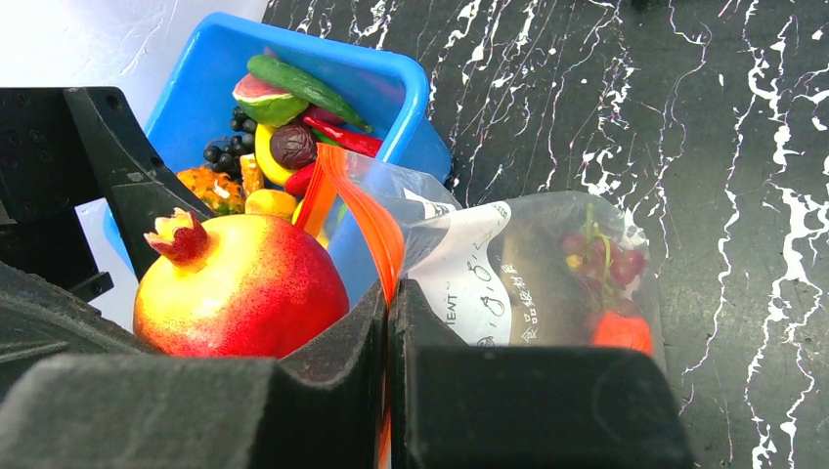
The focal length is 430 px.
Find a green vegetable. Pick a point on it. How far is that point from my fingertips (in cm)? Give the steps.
Where the fingertips would meet: pixel (391, 287), depth ≈ 14.9 cm
Green vegetable: pixel (269, 68), depth ≈ 45.7 cm
Forward = object depth − fingertip depth = 45.7 − 14.9 = 30.8 cm
Right of the fingertips ≈ -15.0 cm
Down from the fingertips ≈ -20.1 cm
Total distance = √(forward² + right² + down²) = √(30.8² + (-15.0)² + (-20.1)²) = 39.7 cm
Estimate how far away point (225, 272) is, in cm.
13.4
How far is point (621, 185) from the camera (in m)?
0.340
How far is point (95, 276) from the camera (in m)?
0.204
